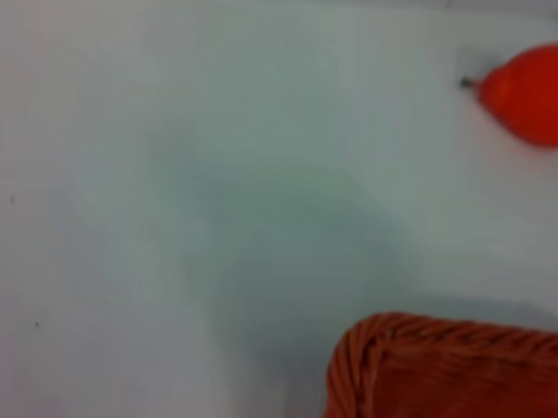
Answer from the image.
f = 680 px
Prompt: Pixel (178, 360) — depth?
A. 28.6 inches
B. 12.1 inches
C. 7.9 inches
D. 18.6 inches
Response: B

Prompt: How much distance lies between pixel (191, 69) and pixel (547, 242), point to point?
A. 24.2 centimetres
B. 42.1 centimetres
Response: A

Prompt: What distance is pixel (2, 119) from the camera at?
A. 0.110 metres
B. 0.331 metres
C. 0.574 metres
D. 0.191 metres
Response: B

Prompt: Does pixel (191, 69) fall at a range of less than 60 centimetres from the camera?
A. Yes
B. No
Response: A

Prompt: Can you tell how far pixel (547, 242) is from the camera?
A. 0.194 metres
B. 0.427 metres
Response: B

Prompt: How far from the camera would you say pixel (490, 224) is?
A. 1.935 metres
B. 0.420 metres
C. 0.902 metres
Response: B

